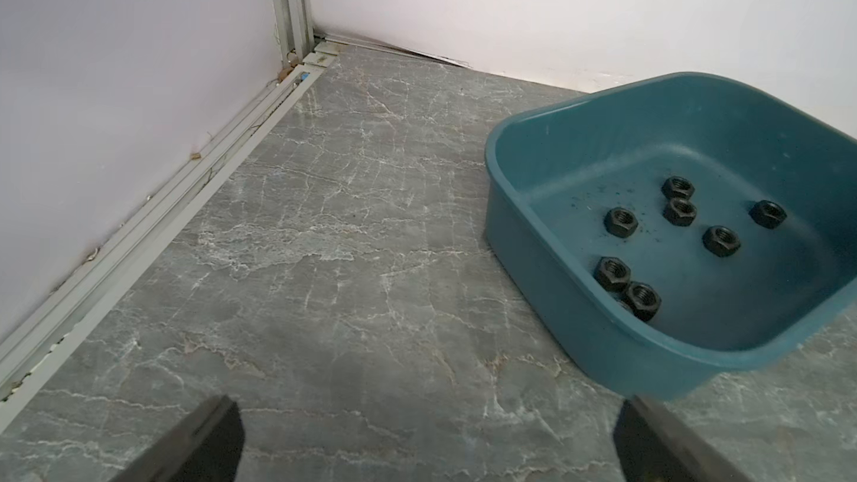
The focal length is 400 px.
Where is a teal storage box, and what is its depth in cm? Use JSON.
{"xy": [580, 157], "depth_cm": 30.5}
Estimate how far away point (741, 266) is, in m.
0.268
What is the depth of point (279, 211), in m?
0.268
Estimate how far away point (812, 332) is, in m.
0.164
